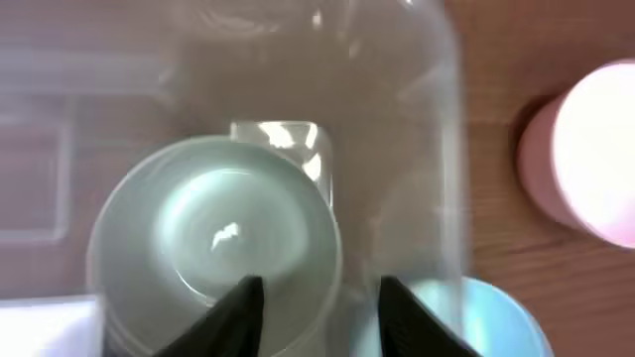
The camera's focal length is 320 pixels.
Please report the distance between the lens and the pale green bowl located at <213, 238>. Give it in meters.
0.202 metres
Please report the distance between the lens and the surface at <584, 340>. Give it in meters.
0.243 metres
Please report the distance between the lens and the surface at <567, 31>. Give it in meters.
0.261 metres
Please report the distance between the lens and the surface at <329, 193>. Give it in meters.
0.226 metres
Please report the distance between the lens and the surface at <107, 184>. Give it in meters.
0.208 metres
